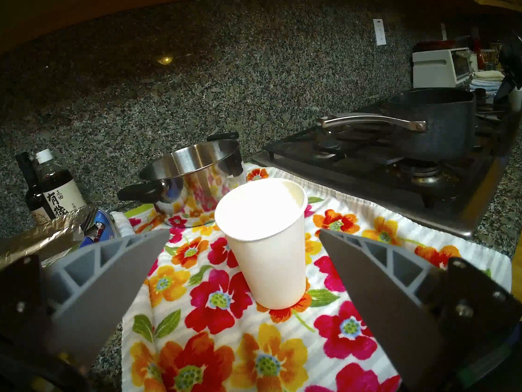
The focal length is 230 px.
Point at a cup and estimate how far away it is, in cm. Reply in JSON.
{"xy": [267, 248], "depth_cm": 16.8}
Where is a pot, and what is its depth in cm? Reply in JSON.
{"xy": [186, 182], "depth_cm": 33.5}
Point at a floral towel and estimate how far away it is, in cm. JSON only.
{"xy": [199, 341], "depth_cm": 19.5}
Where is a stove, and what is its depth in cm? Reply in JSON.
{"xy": [447, 195], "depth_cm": 25.6}
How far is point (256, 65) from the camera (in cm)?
65.1
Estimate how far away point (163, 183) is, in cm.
33.5
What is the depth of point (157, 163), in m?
0.471
